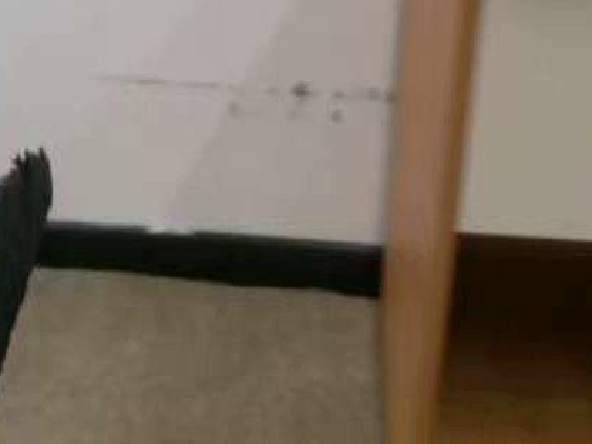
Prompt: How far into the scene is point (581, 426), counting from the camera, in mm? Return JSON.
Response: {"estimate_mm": 673}

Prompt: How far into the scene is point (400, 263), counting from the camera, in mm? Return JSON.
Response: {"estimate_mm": 667}

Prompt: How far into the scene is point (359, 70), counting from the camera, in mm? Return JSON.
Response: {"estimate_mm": 772}

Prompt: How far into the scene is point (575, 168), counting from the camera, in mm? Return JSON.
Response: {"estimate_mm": 444}

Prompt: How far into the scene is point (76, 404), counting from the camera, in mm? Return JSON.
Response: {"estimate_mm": 737}

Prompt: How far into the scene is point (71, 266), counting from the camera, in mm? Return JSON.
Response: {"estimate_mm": 883}

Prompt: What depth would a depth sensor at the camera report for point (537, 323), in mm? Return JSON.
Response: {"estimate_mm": 763}

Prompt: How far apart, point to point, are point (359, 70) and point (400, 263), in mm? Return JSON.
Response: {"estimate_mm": 190}

